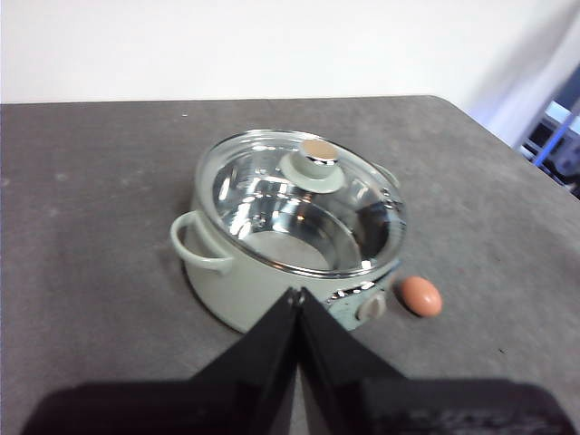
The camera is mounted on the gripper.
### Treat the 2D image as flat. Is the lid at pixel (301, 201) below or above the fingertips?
above

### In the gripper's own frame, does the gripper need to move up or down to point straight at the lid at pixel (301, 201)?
down

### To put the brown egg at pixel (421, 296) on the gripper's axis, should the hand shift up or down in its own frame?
down

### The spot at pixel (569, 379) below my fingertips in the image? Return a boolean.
true

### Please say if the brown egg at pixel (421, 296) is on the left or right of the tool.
right

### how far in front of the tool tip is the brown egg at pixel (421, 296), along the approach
about 34.2 centimetres

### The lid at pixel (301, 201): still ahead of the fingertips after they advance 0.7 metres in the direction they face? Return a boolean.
false

